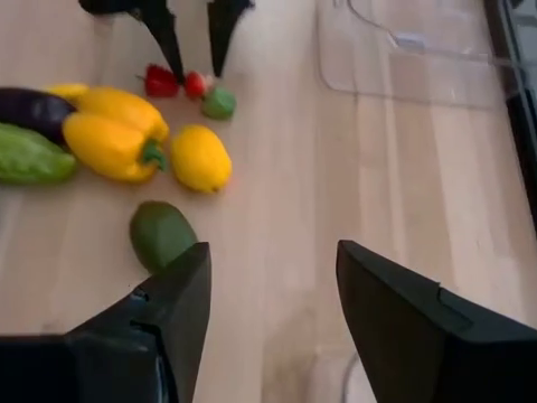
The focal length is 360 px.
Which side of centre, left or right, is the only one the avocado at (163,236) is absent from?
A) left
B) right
B)
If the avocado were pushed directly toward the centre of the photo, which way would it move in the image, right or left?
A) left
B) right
B)
